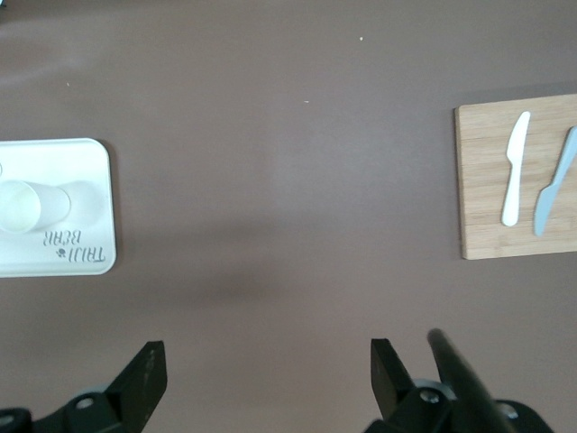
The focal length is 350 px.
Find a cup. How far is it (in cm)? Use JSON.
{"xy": [31, 207], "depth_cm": 54.3}
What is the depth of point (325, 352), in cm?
57.7
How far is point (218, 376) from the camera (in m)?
0.587
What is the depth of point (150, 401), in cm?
13.2
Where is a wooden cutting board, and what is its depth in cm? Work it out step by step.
Pixel: (483, 125)
Opposite edges: (515, 100), (523, 254)
Apparent size = √((523 - 515)² + (254 - 100)²) = 154 px
Physical size ≈ 23.7 cm
Depth = focal length · physical size / apparent size = 350 · 23.7 / 154 = 53.9 cm
